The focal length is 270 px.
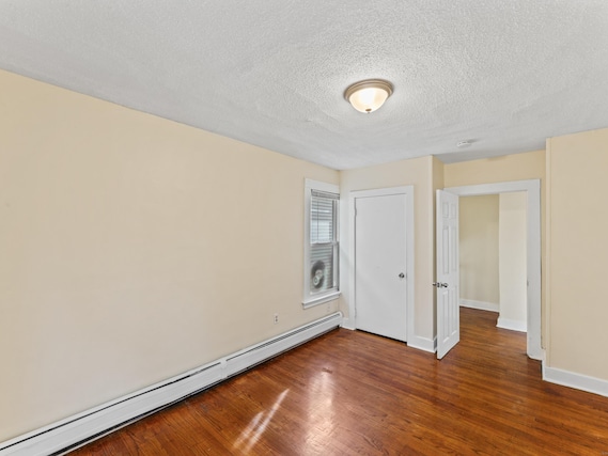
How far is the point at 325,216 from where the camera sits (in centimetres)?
405

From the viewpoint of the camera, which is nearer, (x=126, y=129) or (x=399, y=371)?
(x=126, y=129)

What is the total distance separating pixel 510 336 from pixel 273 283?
346 centimetres

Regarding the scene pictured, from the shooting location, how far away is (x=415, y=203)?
352cm

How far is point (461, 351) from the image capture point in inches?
134

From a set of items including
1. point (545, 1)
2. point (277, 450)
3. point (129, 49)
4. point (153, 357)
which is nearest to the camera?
point (545, 1)

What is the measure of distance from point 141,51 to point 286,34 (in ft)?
2.62

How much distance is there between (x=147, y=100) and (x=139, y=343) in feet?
6.19

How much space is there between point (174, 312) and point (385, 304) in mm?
2721

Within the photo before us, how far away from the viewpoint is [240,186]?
289 cm

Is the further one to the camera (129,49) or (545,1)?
(129,49)

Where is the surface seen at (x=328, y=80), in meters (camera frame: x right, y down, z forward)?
(0.15, -0.94, 1.71)

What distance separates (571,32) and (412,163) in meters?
2.25

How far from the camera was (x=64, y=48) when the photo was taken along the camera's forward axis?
1.40 metres

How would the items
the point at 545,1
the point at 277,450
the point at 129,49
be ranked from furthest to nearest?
the point at 277,450, the point at 129,49, the point at 545,1

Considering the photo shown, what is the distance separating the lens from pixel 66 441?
1736 millimetres

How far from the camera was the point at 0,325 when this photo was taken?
1.57 m

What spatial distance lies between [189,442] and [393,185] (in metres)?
3.45

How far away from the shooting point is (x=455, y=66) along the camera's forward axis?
1.58m

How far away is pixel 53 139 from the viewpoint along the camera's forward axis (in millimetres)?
1757

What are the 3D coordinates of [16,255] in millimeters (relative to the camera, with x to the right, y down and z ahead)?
(-1789, 172, 1623)

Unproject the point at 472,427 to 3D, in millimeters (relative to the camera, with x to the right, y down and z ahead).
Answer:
(1268, 1505, 2064)

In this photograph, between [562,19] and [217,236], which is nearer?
[562,19]
